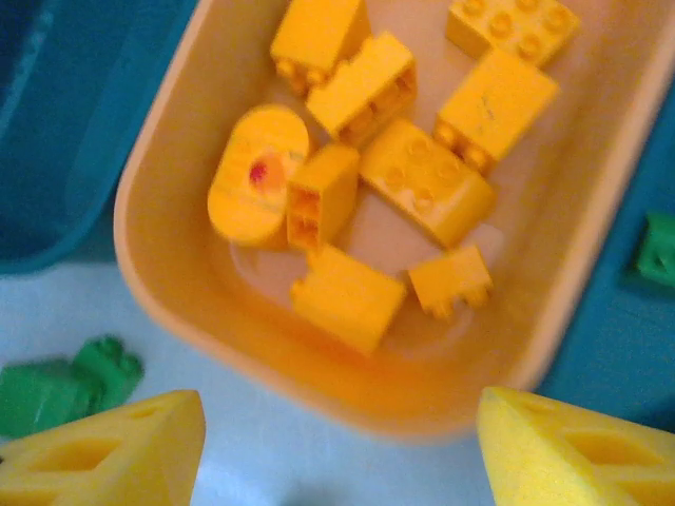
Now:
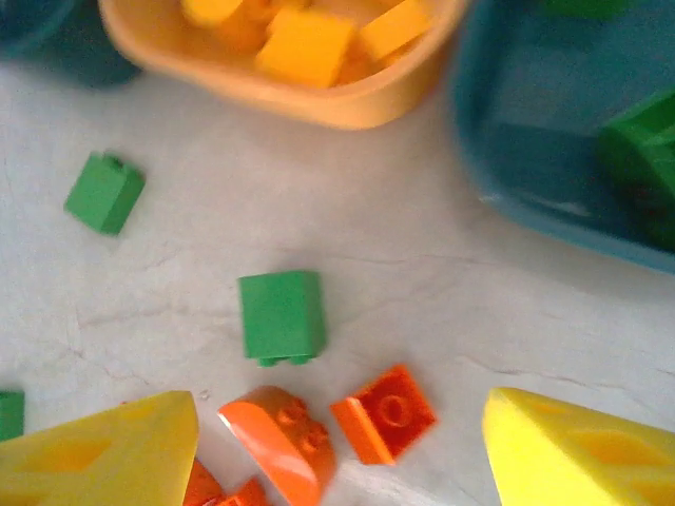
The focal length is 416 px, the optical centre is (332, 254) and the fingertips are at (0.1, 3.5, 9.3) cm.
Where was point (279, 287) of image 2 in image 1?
out of view
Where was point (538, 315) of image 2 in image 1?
out of view
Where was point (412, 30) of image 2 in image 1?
[475, 280]
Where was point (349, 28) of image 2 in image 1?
[399, 291]
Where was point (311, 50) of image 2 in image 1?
[354, 307]
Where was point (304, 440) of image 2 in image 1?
out of view
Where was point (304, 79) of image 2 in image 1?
[342, 340]
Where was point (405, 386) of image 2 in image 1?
out of view
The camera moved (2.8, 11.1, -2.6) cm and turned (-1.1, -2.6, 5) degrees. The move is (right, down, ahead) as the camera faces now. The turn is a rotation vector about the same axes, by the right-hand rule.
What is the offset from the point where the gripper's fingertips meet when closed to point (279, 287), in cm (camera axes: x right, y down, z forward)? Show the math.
Same point in image 1: out of view, so can't triangulate
Depth ~ 19.0 cm
Right of the camera = (x - centre x) * depth / focal length = (279 - 332) * 19.0 / 416 = -2.4 cm
Down from the camera = (y - centre y) * depth / focal length = (287 - 254) * 19.0 / 416 = 1.5 cm
Offset = (right, down, depth) - fingertips = (-2.4, 1.5, 19.0) - (0.1, 3.5, 9.3) = (-2.5, -2.0, 9.7) cm
Between the fingers? no
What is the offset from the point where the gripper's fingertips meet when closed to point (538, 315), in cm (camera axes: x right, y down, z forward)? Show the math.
Same point in image 1: out of view, so can't triangulate
Depth ~ 19.0 cm
Right of the camera = (x - centre x) * depth / focal length = (538 - 332) * 19.0 / 416 = 9.4 cm
Down from the camera = (y - centre y) * depth / focal length = (315 - 254) * 19.0 / 416 = 2.8 cm
Offset = (right, down, depth) - fingertips = (9.4, 2.8, 19.0) - (0.1, 3.5, 9.3) = (9.3, -0.7, 9.7) cm
Between the fingers? no
